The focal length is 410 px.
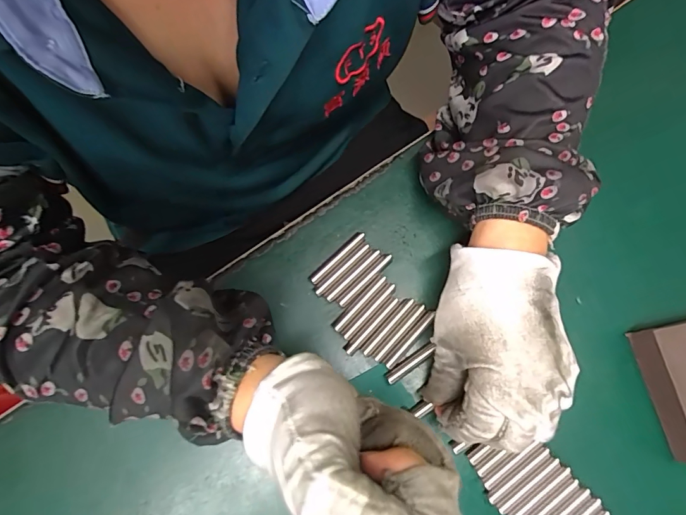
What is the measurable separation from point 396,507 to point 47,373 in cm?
17.0

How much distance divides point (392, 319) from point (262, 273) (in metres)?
0.093

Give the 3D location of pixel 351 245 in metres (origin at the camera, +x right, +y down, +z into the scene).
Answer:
(0.006, -0.008, 0.282)

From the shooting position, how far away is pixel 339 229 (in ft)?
0.940

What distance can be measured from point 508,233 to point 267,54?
156mm

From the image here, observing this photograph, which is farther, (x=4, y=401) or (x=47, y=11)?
(x=4, y=401)

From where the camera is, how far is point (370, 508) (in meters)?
0.117

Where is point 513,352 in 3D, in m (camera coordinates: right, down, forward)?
(0.086, 0.048, 0.208)

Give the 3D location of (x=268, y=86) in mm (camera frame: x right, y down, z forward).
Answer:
(-38, -87, 208)

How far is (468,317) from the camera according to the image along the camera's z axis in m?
0.223

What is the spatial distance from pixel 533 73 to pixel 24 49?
246 mm

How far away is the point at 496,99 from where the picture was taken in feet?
0.825

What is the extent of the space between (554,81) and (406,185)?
0.108 meters

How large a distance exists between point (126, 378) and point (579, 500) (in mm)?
267

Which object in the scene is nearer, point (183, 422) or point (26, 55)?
point (26, 55)

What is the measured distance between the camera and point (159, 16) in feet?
0.601

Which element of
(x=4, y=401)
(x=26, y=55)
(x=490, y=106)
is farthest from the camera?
(x=4, y=401)

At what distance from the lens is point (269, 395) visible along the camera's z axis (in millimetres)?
176

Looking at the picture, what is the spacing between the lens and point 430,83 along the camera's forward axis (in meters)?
1.023

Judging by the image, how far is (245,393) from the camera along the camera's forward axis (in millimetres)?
183

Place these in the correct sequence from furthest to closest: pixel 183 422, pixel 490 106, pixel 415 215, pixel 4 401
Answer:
1. pixel 4 401
2. pixel 415 215
3. pixel 490 106
4. pixel 183 422

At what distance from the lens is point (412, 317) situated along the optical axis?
272 millimetres

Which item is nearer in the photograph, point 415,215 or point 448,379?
point 448,379
